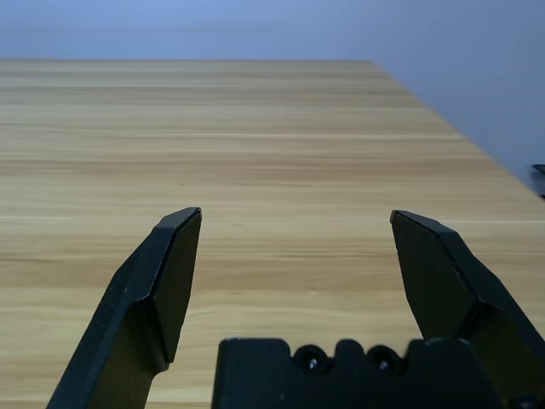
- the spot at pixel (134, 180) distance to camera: 0.38 metres
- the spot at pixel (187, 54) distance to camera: 0.73 metres
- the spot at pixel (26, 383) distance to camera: 0.20 metres
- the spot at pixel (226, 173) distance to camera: 0.40 metres
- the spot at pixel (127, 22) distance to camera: 0.70 metres
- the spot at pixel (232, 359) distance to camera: 0.06 metres
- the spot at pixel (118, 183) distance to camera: 0.38 metres
